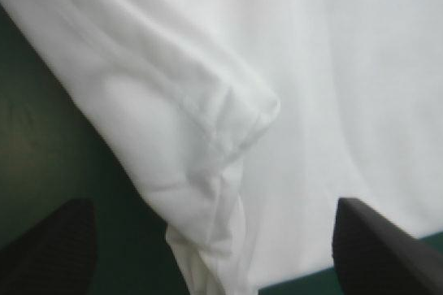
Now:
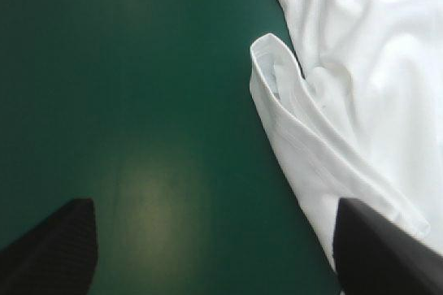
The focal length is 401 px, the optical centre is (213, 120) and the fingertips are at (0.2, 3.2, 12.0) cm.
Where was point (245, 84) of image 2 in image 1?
out of view
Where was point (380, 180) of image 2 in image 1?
[192, 34]
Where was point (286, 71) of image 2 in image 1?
out of view
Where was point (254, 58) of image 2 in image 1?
out of view
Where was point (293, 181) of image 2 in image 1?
[50, 60]
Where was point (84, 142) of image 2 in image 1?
out of view
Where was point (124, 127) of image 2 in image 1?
out of view
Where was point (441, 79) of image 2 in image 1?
out of view
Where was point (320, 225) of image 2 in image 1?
[111, 132]
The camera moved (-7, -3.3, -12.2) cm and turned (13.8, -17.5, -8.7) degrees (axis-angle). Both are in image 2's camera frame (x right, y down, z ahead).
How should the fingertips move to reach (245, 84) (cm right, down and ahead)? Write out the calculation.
Same point in image 1: out of view, so can't triangulate
Depth by eye ≈ 33.2 cm
Right of the camera = (x - centre x) × depth / focal length = (245 - 213) × 33.2 / 401 = 2.6 cm
Down from the camera = (y - centre y) × depth / focal length = (84 - 120) × 33.2 / 401 = -3.0 cm
From the fingertips = (right, down, depth) - fingertips = (2.6, -3.0, 33.2) - (0.2, 3.2, 12.0) = (2.4, -6.2, 21.2) cm
Between the fingers? no
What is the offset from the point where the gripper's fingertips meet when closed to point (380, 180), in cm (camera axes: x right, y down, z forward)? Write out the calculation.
Same point in image 1: (192, 34)
Lens distortion: small
With the camera's turn undone = (192, 34) rotated by (-13.8, 17.5, 8.7) degrees = (322, 138)
Disparity in x = 322 - 380 = -58 px
Pixels from centre = 322 - 213 = 109 px
Depth = (focal length × move right - pixels from centre × move ahead) / disparity = (401 × (-7) - 109 × (-12.2)) / (-58) = (-2807 - (-1329.8)) / (-58) = -1477.2 / (-58) = 25.5 cm
Right of the camera = (x - centre x) × depth / focal length = (380 - 213) × 25.5 / 401 = 10.6 cm
Down from the camera = (y - centre y) × depth / focal length = (180 - 120) × 25.5 / 401 = 3.8 cm
From the fingertips = (right, down, depth) - fingertips = (10.6, 3.8, 25.5) - (0.2, 3.2, 12.0) = (10.4, 0.6, 13.5) cm
Between the fingers? no
